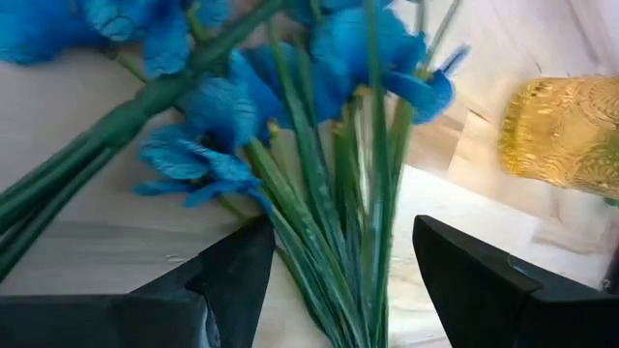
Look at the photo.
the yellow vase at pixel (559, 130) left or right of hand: right
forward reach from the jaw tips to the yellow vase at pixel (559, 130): 5.7 cm
